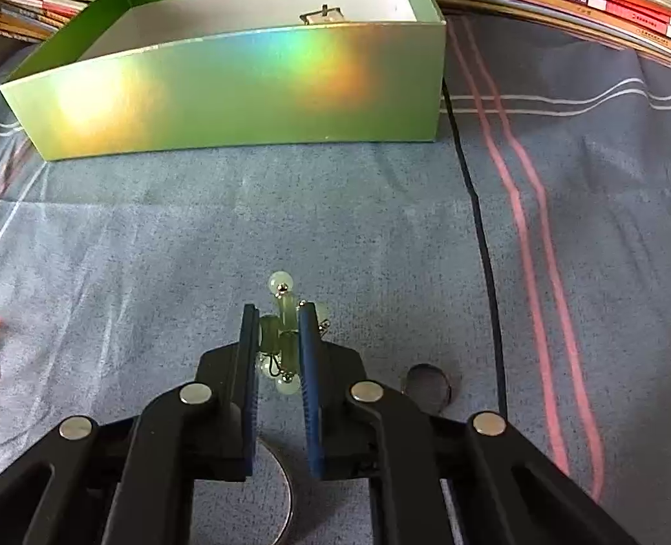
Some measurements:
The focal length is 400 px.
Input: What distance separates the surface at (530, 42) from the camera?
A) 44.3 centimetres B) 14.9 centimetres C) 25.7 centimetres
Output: C
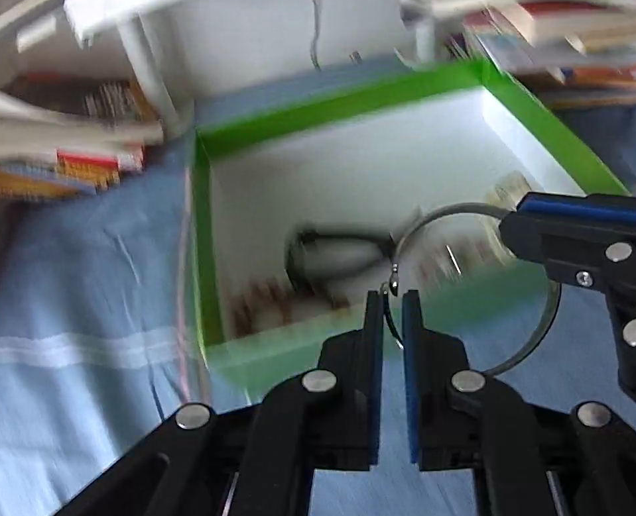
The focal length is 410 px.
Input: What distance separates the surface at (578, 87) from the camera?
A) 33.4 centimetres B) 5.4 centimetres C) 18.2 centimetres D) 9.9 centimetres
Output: A
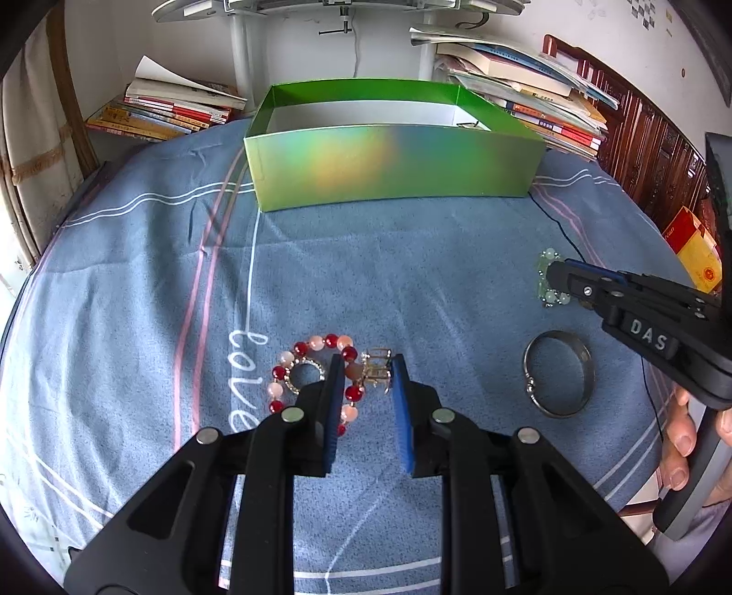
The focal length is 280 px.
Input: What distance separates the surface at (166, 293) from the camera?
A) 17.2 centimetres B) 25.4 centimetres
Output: A
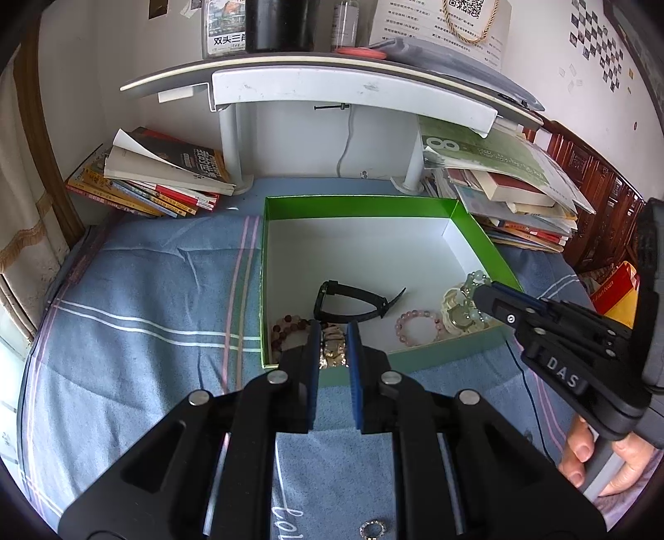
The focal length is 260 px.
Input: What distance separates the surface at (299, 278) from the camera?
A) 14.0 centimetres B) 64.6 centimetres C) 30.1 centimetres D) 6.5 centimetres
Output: C
